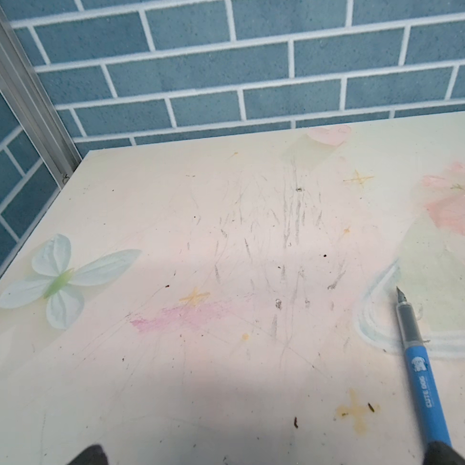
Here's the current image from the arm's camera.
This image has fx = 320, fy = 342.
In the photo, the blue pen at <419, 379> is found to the right of the gripper.
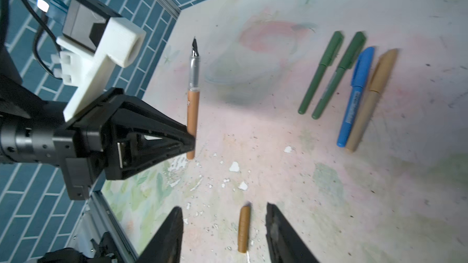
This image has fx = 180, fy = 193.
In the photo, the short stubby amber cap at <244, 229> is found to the right of the gripper.
